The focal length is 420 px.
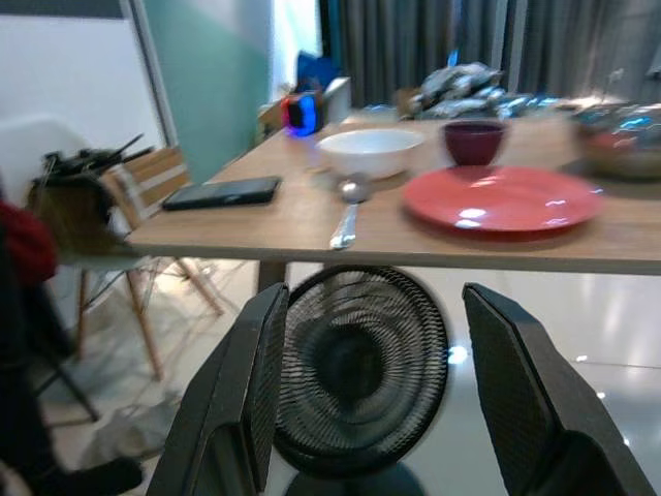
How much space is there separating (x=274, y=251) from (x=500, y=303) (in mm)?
345

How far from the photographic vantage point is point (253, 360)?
7.7 centimetres

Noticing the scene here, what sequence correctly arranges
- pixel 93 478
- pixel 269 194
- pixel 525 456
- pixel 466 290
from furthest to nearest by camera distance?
1. pixel 93 478
2. pixel 269 194
3. pixel 466 290
4. pixel 525 456

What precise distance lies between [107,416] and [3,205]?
2.014 feet

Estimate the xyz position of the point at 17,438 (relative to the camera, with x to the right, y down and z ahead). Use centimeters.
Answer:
(-59.4, 36.8, 79.0)

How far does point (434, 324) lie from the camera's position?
0.60m

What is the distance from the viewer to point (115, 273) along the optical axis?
1.07 meters

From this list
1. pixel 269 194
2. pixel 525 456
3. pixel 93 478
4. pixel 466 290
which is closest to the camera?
pixel 525 456

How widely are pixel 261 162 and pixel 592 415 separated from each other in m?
0.70

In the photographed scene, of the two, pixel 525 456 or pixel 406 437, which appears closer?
pixel 525 456

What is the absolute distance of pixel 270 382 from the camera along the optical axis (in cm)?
8.2

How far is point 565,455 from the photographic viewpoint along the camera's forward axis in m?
0.07

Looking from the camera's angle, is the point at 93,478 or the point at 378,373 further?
the point at 93,478

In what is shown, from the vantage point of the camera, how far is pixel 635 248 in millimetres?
367

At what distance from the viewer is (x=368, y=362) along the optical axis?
1.873 ft

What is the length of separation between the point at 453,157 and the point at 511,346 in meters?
0.53

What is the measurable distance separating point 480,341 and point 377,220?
1.232 ft

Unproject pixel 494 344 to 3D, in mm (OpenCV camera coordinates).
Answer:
(34, 22, 89)

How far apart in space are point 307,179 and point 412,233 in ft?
0.78

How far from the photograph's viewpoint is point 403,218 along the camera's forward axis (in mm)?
467

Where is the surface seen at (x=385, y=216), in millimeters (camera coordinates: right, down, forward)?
(61, -30, 476)

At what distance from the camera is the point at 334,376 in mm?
560

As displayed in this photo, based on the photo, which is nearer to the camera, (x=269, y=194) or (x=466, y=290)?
(x=466, y=290)
